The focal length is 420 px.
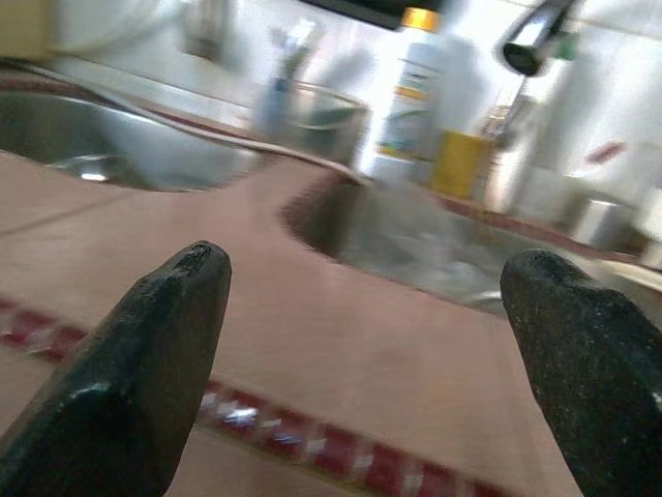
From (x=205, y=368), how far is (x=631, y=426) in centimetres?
7.4

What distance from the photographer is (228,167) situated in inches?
24.82

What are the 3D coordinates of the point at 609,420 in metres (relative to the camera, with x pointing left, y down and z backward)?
(-0.043, 0.028, -0.064)

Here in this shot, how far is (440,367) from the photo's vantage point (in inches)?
8.36

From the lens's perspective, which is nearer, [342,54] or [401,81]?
[401,81]

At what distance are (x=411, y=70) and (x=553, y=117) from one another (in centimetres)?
23.2

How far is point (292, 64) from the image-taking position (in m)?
0.59

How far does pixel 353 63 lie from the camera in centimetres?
63.5

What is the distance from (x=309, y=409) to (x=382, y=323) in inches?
3.36

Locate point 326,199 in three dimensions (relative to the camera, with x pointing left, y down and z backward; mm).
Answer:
(7, -53, -505)

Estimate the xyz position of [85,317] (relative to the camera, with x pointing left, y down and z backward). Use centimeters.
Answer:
(10.5, 3.2, -17.7)

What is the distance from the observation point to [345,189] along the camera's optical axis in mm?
567

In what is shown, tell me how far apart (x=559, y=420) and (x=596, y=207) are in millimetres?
588

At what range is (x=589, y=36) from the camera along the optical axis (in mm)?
565

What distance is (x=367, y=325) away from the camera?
9.07 inches

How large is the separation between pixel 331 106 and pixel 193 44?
234mm

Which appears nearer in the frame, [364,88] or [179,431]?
[179,431]

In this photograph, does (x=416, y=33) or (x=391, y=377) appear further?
(x=416, y=33)

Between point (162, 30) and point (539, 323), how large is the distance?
765mm

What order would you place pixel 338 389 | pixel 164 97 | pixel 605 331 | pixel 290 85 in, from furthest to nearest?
pixel 164 97, pixel 290 85, pixel 338 389, pixel 605 331

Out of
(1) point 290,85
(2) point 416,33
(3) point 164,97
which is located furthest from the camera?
(3) point 164,97

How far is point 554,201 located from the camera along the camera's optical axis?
590 millimetres

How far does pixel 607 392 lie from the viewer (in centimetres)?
6.4
